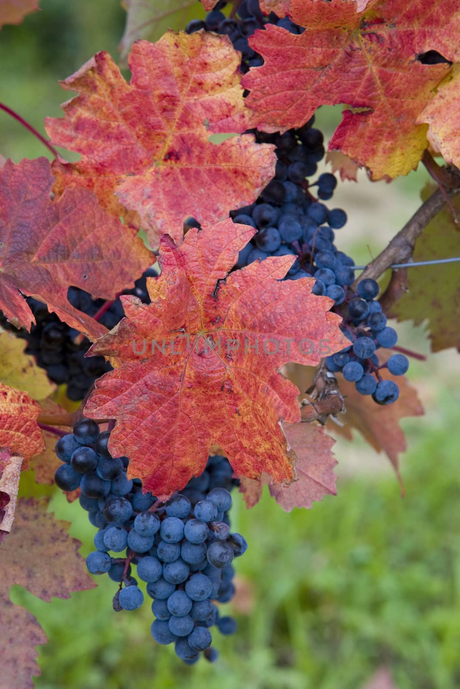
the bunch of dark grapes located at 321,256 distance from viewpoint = 56.2 cm
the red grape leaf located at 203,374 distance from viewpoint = 50.0 cm
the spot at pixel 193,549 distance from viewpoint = 50.6 cm
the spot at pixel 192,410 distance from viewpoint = 50.6 cm
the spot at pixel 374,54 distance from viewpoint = 52.9 cm
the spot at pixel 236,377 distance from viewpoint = 50.1 cm
